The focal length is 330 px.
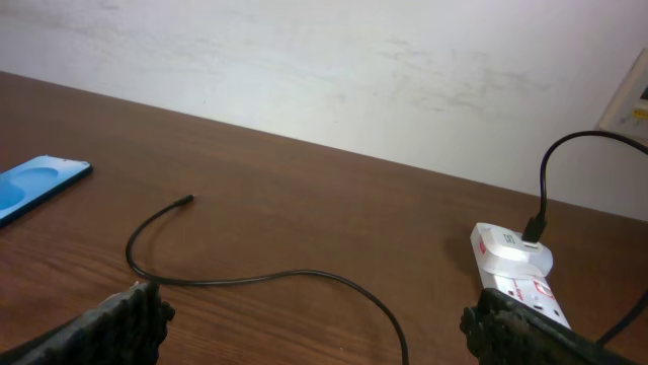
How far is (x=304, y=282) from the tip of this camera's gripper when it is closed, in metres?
0.24

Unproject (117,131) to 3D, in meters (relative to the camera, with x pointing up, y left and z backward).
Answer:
(0.085, 0.345, -0.555)

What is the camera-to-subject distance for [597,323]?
344mm

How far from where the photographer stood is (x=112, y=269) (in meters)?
0.30

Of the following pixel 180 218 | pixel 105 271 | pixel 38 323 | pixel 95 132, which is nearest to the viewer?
pixel 38 323

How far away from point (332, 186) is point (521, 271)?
27.2cm

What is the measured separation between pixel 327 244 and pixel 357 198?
0.407 feet

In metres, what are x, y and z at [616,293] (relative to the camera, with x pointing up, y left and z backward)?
(-0.135, -0.355, -0.392)

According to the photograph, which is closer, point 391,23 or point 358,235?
point 358,235

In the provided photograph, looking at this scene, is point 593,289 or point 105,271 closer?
point 105,271

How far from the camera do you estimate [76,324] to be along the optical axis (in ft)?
0.22

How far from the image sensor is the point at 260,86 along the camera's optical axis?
0.61 meters

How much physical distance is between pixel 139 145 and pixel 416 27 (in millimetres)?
480

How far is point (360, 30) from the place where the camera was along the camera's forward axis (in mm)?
535

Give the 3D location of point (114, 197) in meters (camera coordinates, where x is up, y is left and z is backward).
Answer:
(-0.019, 0.253, -0.400)

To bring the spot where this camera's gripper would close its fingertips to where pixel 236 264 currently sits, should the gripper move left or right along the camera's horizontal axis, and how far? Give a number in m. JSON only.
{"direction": "left", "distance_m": 0.086}

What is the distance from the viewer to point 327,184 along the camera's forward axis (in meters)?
0.51

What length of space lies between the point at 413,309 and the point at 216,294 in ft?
0.62

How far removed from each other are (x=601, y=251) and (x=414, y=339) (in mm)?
369

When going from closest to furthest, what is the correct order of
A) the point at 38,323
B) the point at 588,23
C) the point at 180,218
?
the point at 38,323 → the point at 180,218 → the point at 588,23

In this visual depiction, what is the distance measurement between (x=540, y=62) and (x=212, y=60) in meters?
0.55

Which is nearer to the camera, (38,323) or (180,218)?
(38,323)

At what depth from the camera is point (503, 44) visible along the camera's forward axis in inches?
19.83

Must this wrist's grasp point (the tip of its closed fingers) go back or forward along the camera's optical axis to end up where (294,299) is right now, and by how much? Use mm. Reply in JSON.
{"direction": "forward", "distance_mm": 214}

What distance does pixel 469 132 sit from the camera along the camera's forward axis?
57.6 centimetres

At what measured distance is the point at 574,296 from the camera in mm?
376

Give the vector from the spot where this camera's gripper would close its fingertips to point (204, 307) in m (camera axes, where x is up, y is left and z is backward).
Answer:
(-0.076, 0.102, -0.191)
